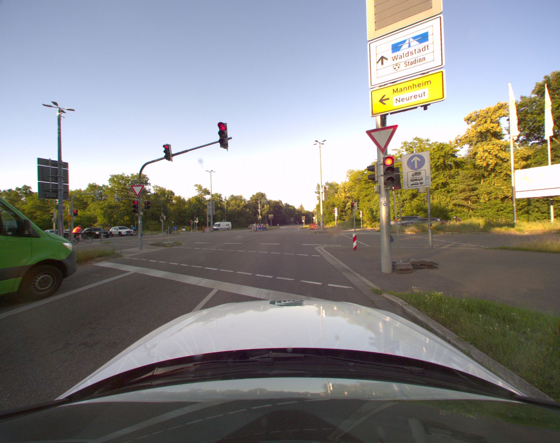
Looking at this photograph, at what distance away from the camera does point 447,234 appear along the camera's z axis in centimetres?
1601

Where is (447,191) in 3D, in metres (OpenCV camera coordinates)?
(31.45, -5.47, 40.17)

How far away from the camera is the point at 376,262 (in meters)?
7.20

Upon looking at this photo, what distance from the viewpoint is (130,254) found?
11.1 m

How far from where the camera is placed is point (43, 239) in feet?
14.5

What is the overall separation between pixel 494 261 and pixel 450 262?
1.23 meters

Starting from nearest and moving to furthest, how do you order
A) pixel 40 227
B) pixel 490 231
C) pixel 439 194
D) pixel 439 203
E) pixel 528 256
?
pixel 40 227, pixel 528 256, pixel 490 231, pixel 439 203, pixel 439 194

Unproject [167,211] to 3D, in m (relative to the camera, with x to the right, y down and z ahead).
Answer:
(-41.56, -3.19, 74.95)

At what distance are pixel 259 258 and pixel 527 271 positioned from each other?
25.9 ft

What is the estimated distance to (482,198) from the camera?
110ft

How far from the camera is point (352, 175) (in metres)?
65.1

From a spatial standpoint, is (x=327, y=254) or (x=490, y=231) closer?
(x=327, y=254)

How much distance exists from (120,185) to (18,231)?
249 ft

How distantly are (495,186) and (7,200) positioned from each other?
48.1 m

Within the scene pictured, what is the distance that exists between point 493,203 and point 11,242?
4644cm

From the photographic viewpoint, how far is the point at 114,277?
605 cm

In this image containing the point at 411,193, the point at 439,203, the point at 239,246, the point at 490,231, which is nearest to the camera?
the point at 239,246

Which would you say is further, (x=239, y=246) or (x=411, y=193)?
(x=411, y=193)

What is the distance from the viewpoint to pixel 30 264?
413 cm

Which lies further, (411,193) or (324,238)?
(411,193)

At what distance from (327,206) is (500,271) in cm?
5752

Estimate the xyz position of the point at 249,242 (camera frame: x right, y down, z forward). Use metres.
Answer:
(-2.56, 1.63, 15.53)

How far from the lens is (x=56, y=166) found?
74.1 ft
